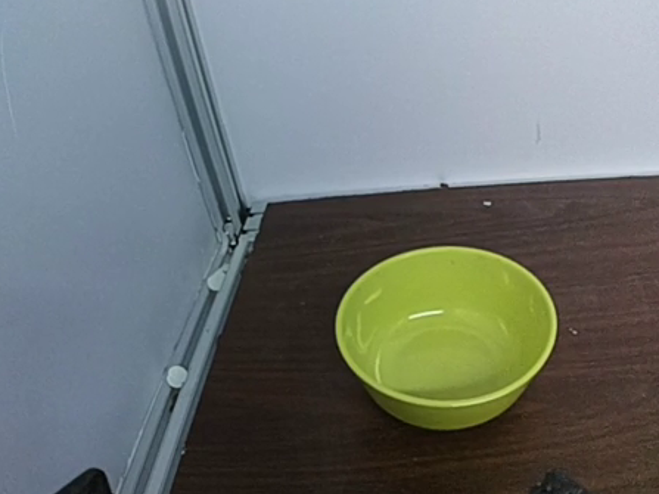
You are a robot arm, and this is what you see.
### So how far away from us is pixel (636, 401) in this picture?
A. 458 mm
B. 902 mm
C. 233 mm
C

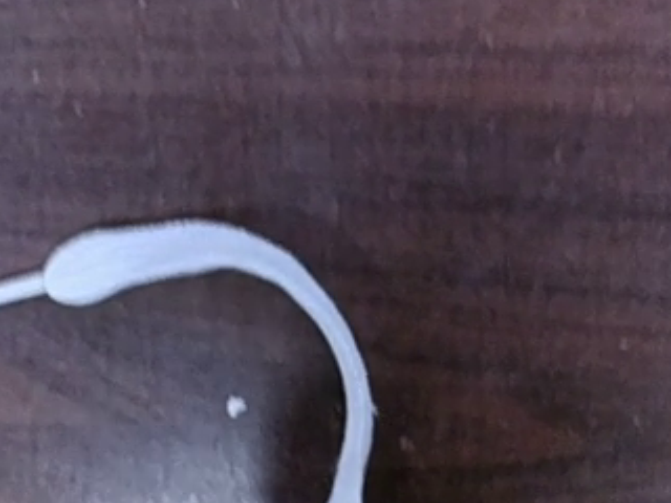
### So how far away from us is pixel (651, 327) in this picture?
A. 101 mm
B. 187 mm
A

